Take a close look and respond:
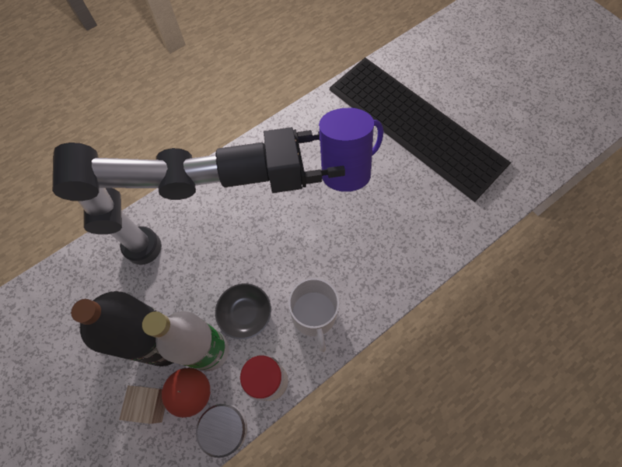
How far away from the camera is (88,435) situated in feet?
2.51

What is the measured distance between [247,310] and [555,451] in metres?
1.22

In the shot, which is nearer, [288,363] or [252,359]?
[252,359]

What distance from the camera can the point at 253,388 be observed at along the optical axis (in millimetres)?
646

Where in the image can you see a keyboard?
(421, 128)

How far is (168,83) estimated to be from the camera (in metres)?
1.96

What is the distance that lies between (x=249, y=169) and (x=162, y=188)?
0.14 meters

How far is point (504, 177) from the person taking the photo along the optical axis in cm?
94.9

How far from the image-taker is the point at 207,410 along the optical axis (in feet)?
2.45

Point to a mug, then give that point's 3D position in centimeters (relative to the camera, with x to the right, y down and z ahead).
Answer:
(314,308), at (0.7, 14.8, 84.1)

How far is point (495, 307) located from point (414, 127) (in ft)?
2.95

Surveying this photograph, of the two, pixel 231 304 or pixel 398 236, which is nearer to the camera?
pixel 231 304

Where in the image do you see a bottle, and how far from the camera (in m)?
[117, 328], 0.574 m

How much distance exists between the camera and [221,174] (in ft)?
2.16

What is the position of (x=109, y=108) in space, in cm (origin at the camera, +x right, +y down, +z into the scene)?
(-90.2, -55.8, 191.0)

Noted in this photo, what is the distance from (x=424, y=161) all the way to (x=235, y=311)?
1.718 ft

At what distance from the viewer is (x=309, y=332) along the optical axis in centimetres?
78.7

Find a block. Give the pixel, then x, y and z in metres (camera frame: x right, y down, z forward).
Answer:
(142, 405), at (-0.288, 0.293, 0.730)

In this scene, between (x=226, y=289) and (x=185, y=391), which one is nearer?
(x=185, y=391)

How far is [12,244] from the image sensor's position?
167.5 cm

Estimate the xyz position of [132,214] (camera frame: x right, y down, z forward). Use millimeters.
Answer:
(-385, -41, 923)
